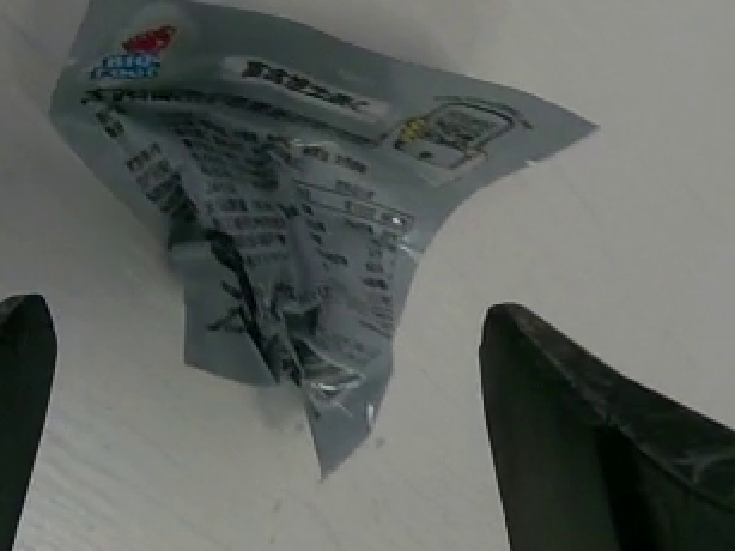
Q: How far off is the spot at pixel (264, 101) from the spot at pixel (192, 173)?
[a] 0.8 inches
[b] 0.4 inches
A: a
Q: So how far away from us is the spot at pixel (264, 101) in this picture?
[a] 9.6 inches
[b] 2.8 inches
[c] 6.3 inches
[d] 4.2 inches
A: c
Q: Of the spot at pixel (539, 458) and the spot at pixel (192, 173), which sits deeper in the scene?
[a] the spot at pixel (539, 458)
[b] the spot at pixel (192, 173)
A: b
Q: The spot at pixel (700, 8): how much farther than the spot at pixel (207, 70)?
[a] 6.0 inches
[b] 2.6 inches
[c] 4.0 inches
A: b
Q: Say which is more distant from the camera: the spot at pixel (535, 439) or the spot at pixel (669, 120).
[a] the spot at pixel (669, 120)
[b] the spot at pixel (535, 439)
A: a
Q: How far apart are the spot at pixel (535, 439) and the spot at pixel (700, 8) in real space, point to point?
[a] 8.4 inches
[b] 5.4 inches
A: b
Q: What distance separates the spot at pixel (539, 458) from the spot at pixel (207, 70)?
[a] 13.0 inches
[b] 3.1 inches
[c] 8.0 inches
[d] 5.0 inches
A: b
